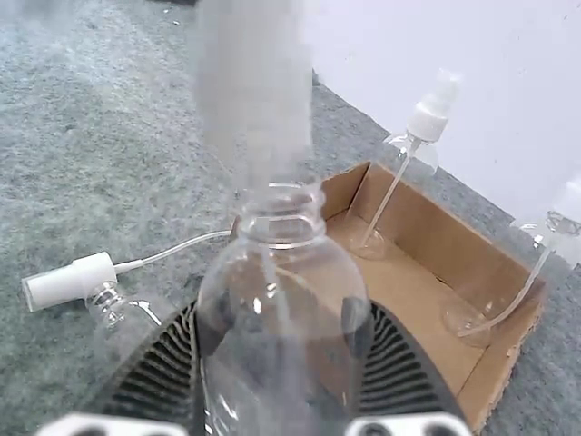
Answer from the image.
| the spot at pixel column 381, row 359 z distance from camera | 0.10 m |
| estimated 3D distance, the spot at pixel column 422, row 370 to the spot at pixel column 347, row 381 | 0.02 m |
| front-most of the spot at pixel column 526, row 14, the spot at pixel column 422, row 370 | the spot at pixel column 422, row 370 |
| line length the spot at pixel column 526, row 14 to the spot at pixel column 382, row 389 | 0.51 m |
